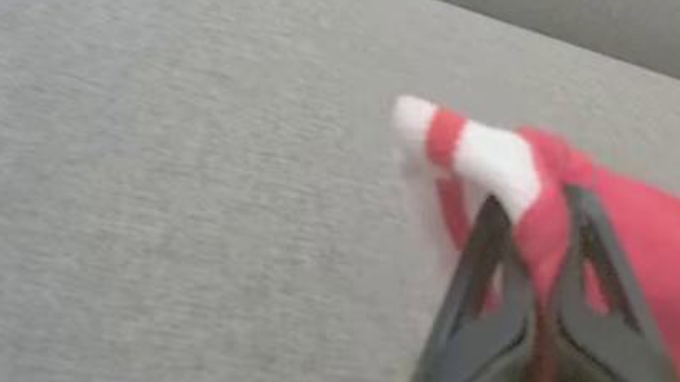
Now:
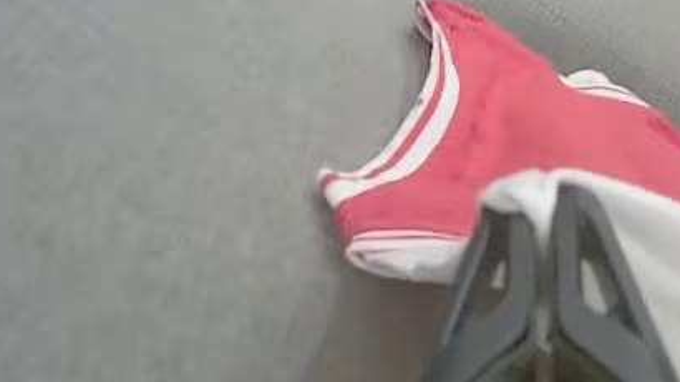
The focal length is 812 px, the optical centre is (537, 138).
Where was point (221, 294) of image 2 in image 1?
out of view
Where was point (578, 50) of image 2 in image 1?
out of view
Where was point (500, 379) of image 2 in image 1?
on the gripper
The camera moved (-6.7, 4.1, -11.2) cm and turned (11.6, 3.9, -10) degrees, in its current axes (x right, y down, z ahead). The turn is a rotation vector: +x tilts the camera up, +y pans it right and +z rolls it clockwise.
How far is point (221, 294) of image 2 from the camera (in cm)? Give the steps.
In image 1: out of view, so can't triangulate
Depth ≈ 20.6 cm
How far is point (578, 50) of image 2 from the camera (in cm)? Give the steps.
In image 1: out of view, so can't triangulate
Depth ≈ 63.7 cm
